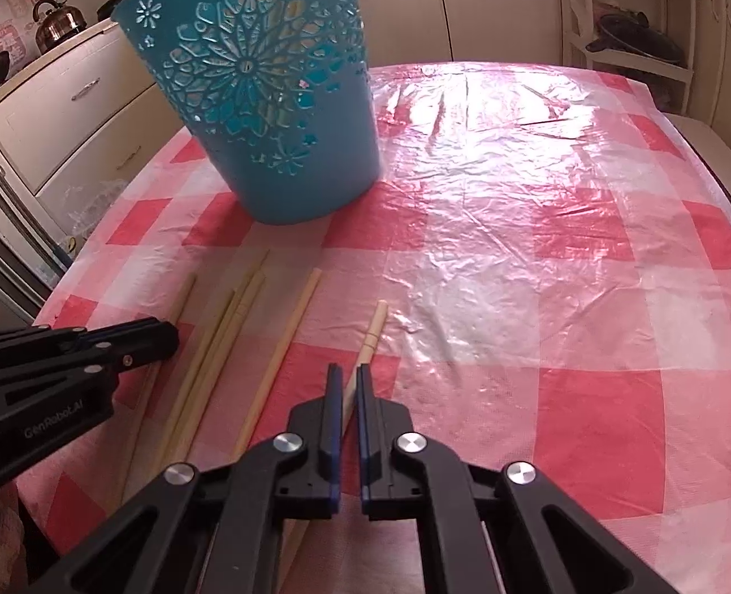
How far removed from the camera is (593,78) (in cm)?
24.4

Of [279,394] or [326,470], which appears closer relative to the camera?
[326,470]

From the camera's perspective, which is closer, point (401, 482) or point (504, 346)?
point (401, 482)

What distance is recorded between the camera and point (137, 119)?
39.01 inches

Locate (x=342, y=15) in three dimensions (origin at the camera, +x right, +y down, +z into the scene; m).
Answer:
(-0.009, -0.129, 0.120)

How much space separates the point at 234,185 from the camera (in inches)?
7.36

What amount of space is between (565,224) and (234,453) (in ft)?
0.621

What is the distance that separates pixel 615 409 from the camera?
10.0 centimetres

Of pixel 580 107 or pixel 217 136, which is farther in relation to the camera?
pixel 580 107

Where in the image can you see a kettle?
(58, 22)

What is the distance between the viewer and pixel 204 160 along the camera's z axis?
288 millimetres

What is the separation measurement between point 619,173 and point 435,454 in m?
0.208

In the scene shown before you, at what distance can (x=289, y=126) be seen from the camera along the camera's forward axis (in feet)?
0.486

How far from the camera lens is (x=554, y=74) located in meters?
0.257

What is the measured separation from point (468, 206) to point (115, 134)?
1318 mm

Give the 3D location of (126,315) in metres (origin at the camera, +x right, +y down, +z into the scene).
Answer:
(-0.156, 0.013, 0.188)

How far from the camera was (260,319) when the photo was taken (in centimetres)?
16.4

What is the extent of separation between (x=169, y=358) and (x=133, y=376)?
2.8 cm
